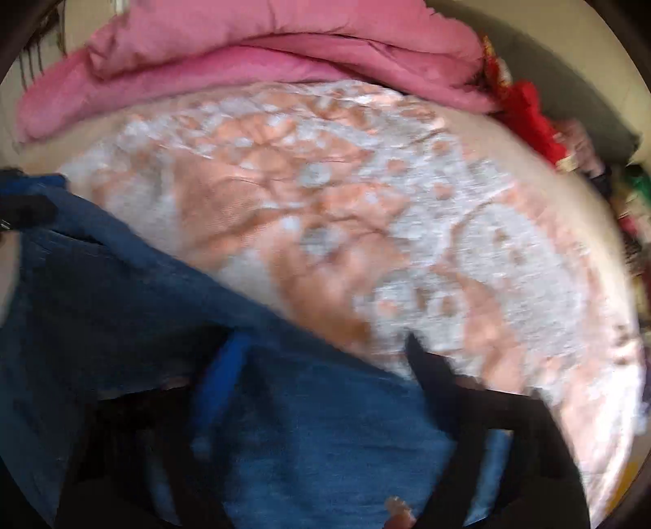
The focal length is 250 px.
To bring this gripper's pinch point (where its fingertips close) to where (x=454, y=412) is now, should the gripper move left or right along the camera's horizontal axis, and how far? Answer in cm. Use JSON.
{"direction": "right", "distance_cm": 3.9}

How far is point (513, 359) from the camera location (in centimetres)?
12.4

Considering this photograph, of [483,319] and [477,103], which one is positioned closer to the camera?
[483,319]

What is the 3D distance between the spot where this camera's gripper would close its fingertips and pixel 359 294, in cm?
2.9

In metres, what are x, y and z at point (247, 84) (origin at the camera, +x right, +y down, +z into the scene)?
(-0.124, -0.306, 0.319)

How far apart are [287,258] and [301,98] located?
0.775ft

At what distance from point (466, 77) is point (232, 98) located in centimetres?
70.0

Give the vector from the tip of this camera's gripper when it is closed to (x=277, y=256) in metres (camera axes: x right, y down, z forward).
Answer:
(-0.026, -0.043, 0.006)

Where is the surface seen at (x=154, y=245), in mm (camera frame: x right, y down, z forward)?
(-104, -14, 129)

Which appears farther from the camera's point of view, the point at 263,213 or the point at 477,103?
the point at 477,103

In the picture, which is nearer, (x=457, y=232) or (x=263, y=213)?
(x=263, y=213)

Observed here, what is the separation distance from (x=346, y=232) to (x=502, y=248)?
0.476 feet

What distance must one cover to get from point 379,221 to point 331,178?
49 mm

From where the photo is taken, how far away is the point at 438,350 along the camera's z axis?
122mm

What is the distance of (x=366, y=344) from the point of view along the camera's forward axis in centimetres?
11.9

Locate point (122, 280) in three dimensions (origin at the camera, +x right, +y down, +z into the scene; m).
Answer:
(-0.097, 0.006, 0.092)

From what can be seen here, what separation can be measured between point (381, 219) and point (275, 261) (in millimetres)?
76

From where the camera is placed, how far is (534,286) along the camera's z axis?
0.160 metres

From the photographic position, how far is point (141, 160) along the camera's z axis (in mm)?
161

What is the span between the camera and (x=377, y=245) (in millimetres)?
149

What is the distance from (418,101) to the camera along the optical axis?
1.255ft

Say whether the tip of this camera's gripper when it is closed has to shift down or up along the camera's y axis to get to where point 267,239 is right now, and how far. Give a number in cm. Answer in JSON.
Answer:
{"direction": "up", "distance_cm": 5.3}

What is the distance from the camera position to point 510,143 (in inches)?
16.36

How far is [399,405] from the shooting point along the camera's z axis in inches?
3.71

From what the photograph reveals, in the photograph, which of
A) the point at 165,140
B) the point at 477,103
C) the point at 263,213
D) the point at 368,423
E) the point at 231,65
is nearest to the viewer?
the point at 368,423

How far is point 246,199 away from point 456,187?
19.1 centimetres

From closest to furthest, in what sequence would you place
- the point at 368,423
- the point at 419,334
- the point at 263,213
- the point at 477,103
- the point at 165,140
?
the point at 368,423 → the point at 419,334 → the point at 263,213 → the point at 165,140 → the point at 477,103
